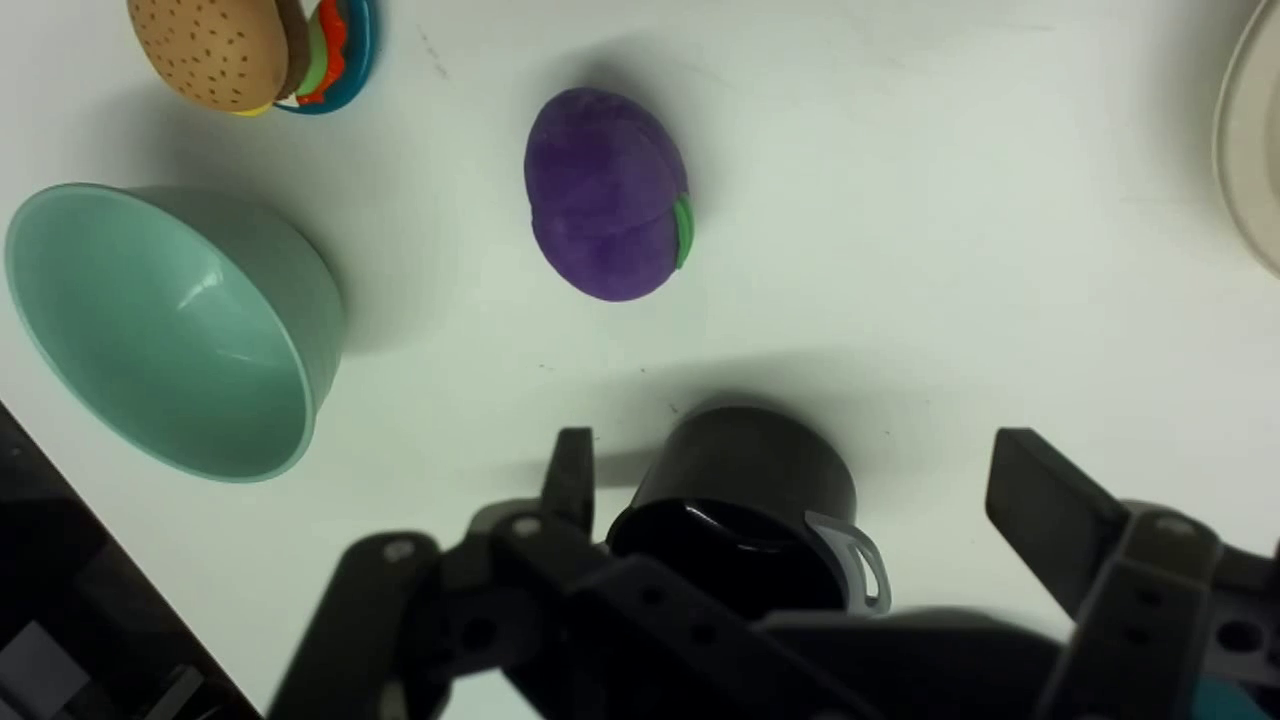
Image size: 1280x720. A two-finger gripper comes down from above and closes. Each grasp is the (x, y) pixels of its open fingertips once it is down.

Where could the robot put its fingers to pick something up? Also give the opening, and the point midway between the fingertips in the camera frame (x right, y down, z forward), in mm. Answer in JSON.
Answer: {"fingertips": [[511, 147], [701, 248]], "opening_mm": 88, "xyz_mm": [-16, -68, 301]}

